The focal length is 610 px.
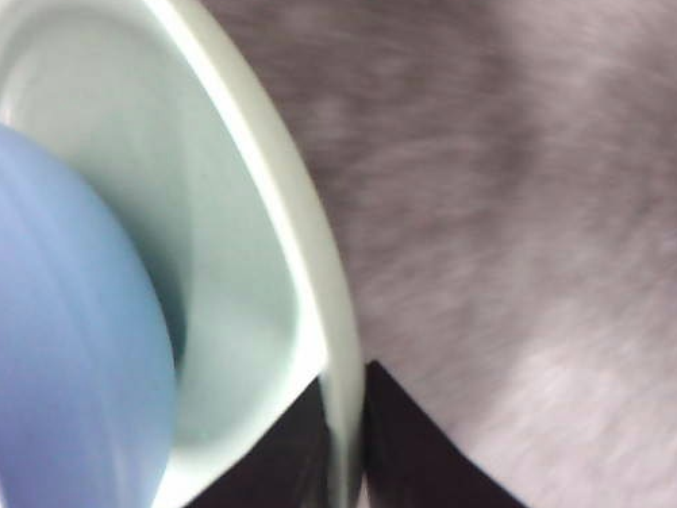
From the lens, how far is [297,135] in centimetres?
15.4

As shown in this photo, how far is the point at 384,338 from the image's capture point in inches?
6.08

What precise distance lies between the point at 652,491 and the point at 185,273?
115 millimetres

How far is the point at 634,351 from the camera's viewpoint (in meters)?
0.12

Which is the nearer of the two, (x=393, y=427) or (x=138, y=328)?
(x=393, y=427)

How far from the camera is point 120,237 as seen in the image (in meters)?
0.14

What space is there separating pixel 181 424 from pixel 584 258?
0.355 feet

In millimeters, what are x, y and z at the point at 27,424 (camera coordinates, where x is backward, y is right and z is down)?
(-99, -49, 27)

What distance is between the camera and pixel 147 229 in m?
0.15

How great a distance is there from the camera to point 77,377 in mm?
108

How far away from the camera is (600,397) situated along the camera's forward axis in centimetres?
13.0

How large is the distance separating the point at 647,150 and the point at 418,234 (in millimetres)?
51

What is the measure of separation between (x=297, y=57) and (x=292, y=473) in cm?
10.2

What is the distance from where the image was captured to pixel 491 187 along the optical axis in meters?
0.13

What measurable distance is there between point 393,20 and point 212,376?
0.10 m

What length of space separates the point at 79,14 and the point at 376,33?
71 mm

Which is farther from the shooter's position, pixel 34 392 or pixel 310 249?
pixel 310 249

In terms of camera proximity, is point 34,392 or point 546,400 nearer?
point 34,392

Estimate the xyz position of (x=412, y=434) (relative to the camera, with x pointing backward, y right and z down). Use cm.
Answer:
(-9.2, 1.1, 2.7)

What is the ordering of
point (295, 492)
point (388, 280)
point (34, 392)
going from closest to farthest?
point (295, 492) → point (34, 392) → point (388, 280)

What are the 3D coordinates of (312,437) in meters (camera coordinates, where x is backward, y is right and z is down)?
(-0.091, -0.004, 0.027)

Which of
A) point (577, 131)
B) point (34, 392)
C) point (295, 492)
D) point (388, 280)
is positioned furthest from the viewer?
point (388, 280)

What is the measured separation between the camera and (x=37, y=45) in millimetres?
158
